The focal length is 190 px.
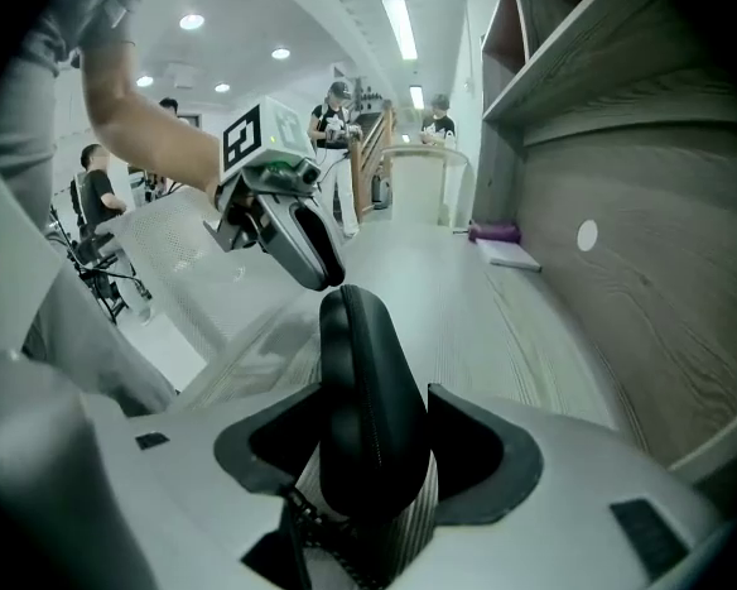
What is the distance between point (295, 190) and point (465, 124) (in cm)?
177.3

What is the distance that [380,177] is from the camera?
3295mm

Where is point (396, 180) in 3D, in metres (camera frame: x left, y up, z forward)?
(-0.163, 0.668, 1.000)

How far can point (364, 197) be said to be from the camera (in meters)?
2.96

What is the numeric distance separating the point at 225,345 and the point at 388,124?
448.2 cm

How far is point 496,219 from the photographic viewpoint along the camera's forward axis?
474 millimetres

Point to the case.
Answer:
[362,375]

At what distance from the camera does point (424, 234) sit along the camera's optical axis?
0.52 metres

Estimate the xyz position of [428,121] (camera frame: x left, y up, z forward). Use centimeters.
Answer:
(-69.1, 202.5, 170.9)

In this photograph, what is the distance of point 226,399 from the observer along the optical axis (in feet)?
0.45

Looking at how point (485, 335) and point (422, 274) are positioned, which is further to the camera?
point (422, 274)

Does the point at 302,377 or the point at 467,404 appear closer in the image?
the point at 467,404

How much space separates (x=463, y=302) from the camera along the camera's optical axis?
0.816 ft

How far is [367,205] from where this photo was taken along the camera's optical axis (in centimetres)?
314.1

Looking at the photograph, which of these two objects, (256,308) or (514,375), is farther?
(256,308)

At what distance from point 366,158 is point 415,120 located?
187.0 cm

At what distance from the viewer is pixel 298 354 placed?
0.610ft

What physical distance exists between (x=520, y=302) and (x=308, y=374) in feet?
0.99
